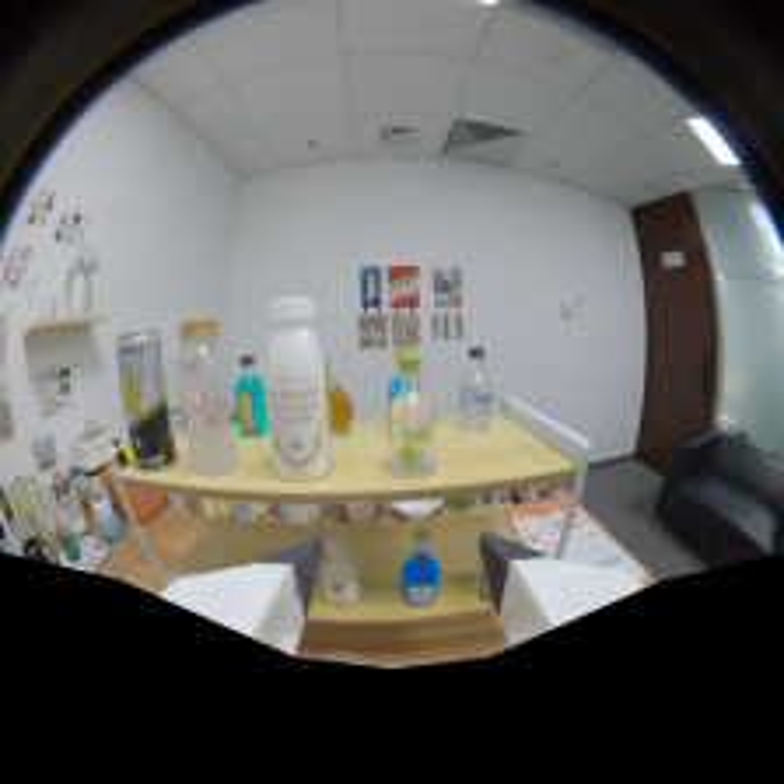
Does `assert z(the white bottle at (299, 411)) <= z(the slatted metal vent at (477, 141))` pass, with z the distance along the camera's optical axis? yes
A gripper sweeps horizontally across the image from the left edge to the right edge. Which does it pass first, the white bottle at (299, 411) or the slatted metal vent at (477, 141)? the white bottle
To shift the view from the slatted metal vent at (477, 141) toward the silver can at (141, 390), should the camera pan left or right? left
Reading the image from its left edge, does the silver can at (141, 390) come later than the white bottle at (299, 411)? no
